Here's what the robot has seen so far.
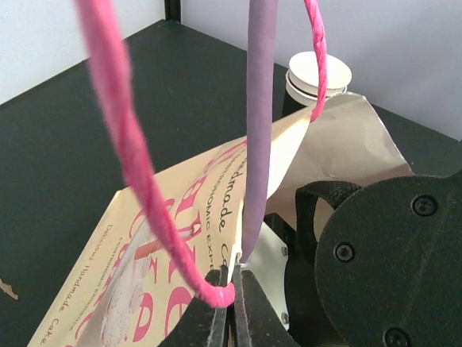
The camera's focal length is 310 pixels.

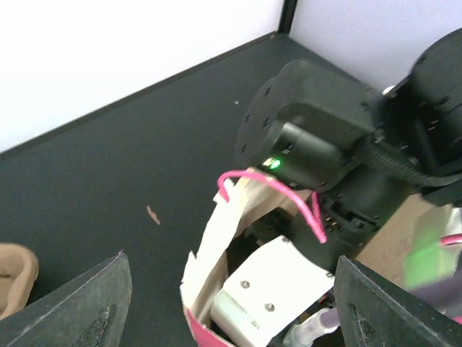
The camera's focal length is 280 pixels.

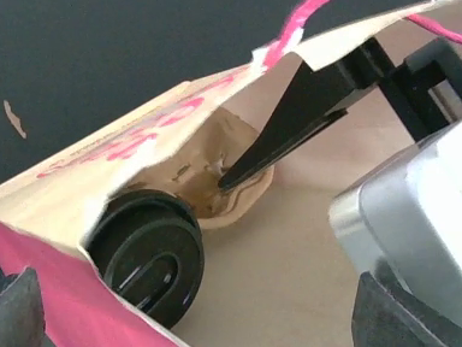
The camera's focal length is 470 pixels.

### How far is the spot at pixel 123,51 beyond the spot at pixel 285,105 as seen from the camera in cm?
~29.7 cm.

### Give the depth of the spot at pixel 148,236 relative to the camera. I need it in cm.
~22.9 cm.

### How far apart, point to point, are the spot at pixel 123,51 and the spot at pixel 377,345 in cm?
~43.1 cm.

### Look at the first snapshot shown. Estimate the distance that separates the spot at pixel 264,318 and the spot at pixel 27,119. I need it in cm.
~56.1 cm.

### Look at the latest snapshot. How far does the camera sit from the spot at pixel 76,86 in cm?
~43.3 cm.

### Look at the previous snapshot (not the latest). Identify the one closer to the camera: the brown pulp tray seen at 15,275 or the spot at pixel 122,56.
The brown pulp tray seen at 15,275.

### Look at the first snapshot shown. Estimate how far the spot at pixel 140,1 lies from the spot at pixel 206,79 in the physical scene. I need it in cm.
~26.5 cm.

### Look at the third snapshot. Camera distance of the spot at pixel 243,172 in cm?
~19.4 cm.

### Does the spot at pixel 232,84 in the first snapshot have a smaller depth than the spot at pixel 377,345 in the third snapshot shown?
No.

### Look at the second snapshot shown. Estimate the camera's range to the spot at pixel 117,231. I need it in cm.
~44.9 cm.

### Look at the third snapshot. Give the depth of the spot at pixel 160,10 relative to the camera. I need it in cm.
~50.6 cm.

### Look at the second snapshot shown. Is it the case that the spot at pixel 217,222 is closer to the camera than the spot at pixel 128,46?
Yes.

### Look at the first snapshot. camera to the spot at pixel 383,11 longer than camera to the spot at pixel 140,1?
No.

